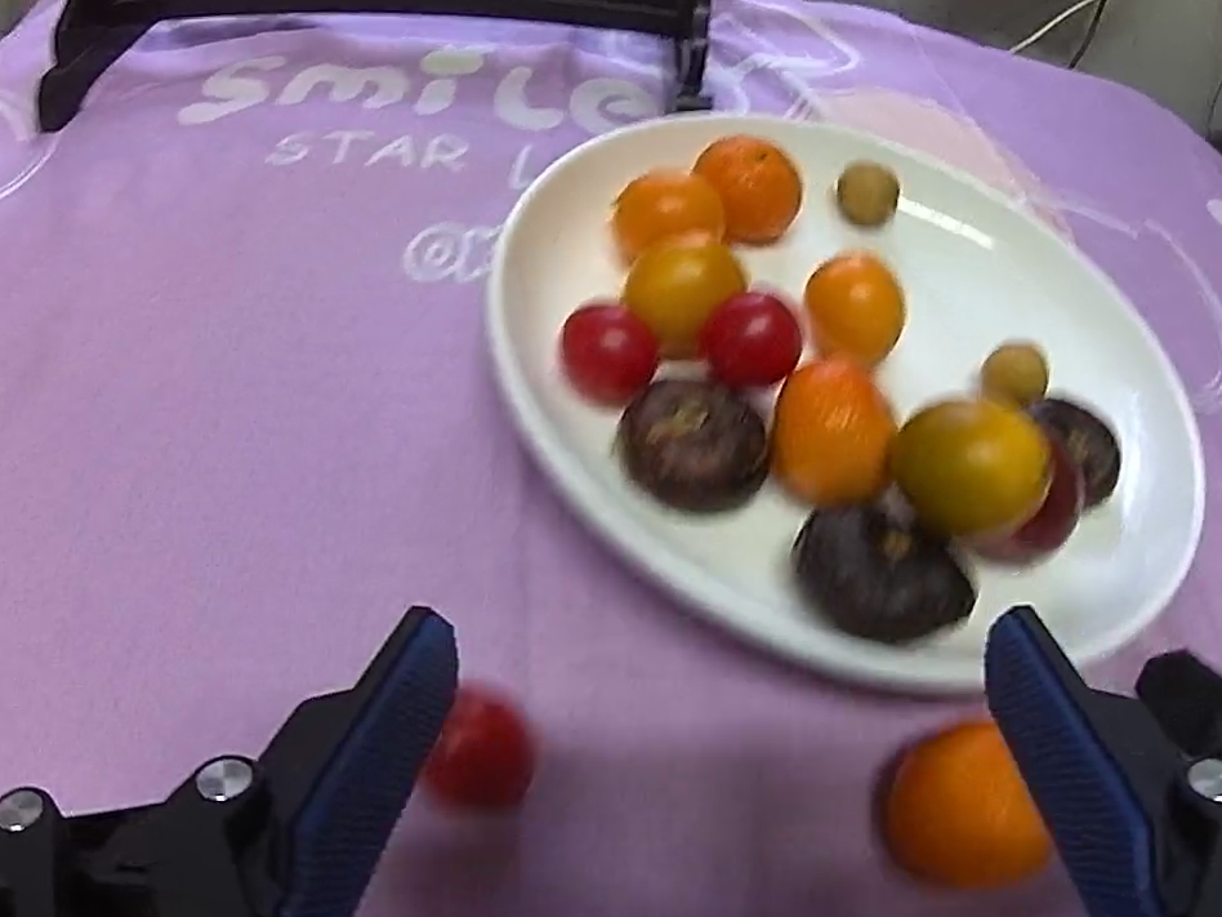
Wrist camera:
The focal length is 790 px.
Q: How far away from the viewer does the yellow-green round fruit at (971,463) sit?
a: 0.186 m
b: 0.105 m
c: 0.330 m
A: a: 0.186 m
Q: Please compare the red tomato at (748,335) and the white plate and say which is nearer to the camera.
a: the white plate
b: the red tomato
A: b: the red tomato
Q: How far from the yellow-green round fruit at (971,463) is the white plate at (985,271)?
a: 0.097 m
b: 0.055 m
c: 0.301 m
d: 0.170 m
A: d: 0.170 m
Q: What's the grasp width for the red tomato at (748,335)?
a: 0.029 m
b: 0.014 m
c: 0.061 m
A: a: 0.029 m
